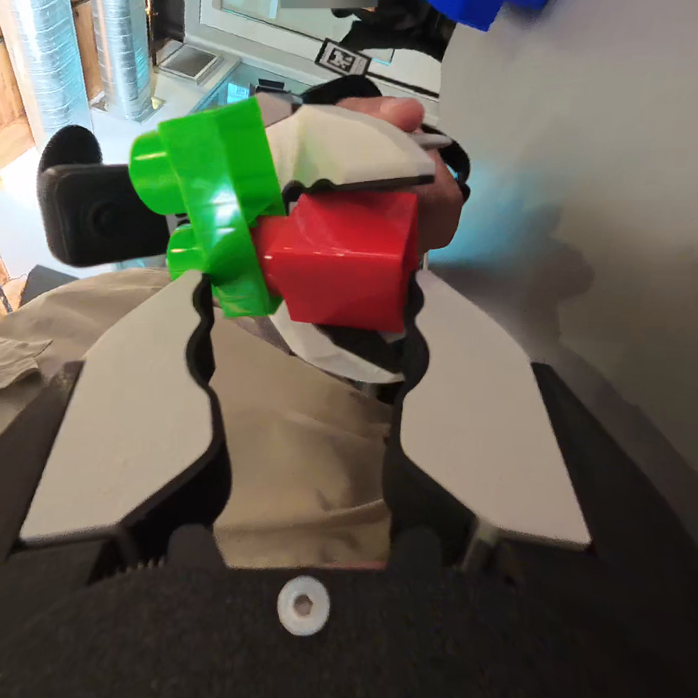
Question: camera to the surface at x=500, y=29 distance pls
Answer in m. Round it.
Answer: 0.35 meters

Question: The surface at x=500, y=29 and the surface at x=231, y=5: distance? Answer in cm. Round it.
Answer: 552 centimeters

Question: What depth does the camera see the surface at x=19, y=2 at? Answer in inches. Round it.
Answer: 82 inches

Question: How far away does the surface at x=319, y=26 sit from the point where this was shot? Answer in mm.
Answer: 4377 millimeters

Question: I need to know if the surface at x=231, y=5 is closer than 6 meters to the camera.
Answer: yes

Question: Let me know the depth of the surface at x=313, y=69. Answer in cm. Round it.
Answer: 443 centimeters

